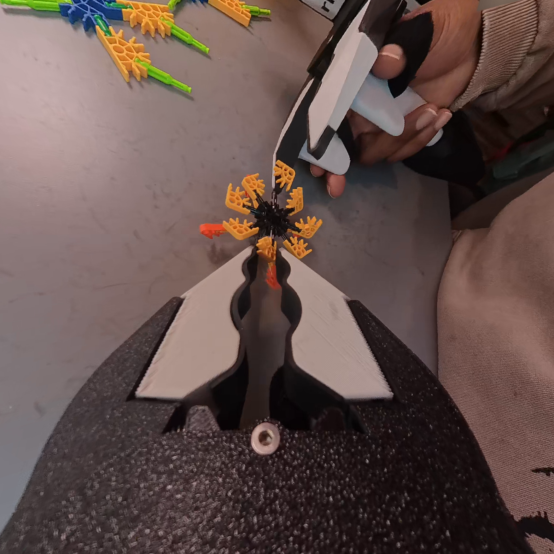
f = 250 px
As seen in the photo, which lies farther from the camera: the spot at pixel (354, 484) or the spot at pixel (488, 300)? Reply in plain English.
the spot at pixel (488, 300)
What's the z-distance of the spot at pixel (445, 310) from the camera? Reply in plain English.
It's about 23.4 cm away.
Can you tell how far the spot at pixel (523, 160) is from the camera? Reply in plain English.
Around 127.6 cm.
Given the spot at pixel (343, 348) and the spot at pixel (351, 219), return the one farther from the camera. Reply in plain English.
The spot at pixel (351, 219) is further away.
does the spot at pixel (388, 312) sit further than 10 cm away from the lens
Yes.
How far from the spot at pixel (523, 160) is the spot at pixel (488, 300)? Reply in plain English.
About 158.3 cm, straight-line.
